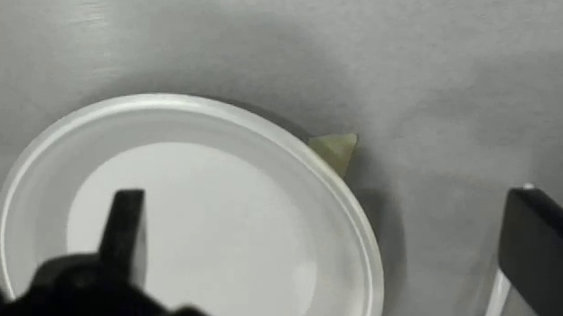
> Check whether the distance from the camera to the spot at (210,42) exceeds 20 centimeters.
Yes
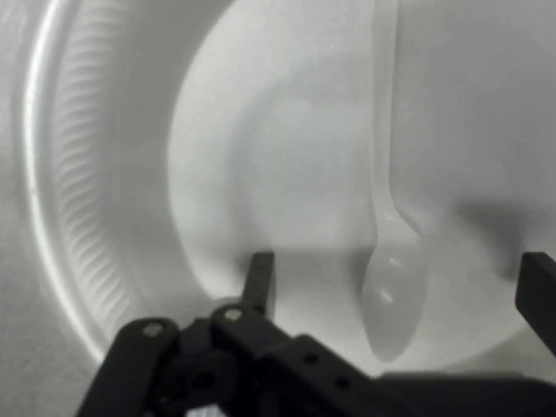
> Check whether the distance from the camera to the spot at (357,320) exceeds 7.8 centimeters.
Yes
